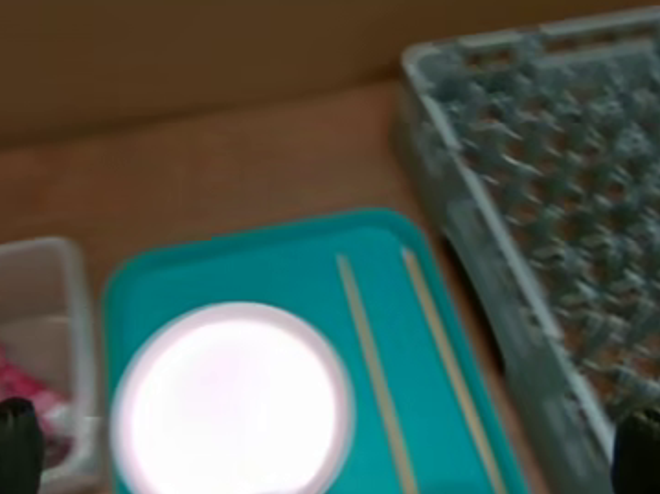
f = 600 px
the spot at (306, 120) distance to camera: 0.675 meters
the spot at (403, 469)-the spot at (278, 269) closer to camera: the spot at (403, 469)
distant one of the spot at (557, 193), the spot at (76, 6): the spot at (557, 193)
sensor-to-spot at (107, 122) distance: 0.639 meters
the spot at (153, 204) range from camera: 0.604 meters
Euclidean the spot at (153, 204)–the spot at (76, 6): 0.196 meters
